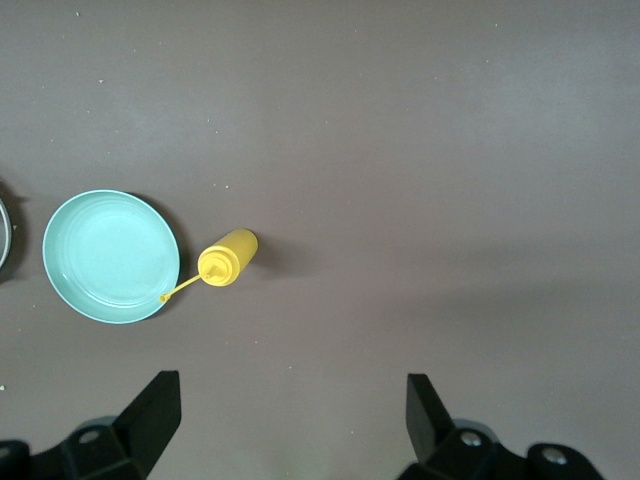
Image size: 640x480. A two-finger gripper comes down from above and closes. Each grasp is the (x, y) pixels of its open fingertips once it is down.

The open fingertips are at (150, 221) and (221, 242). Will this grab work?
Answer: No

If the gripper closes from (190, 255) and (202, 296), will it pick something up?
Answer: Yes

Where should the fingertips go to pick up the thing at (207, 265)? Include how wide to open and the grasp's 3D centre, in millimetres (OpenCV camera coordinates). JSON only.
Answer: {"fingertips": [[191, 265], [201, 287]], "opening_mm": 28, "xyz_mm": [-148, 41, 454]}

